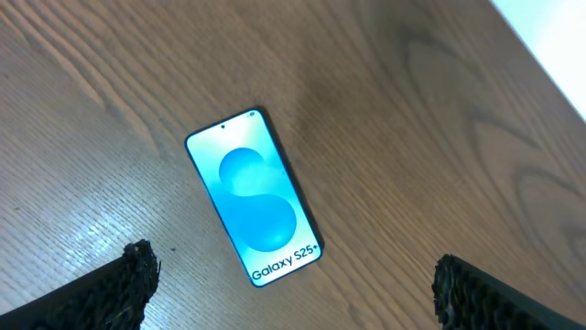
- the phone at (234,149) from gripper fingertips: 18.9 cm
